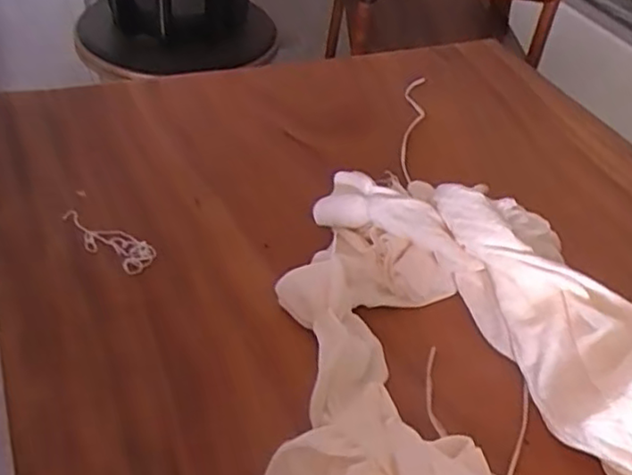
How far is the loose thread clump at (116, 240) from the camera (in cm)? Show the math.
Opposite edges: (62, 215), (150, 265)
Physical size ≈ 9.8 cm
Size in pixels = √((150 − 62)² + (265 − 215)²) = 101 px
Focal length ≈ 640 px
Depth = focal length × physical size / size in pixels = 640 × 9.8 / 101 = 62.1 cm
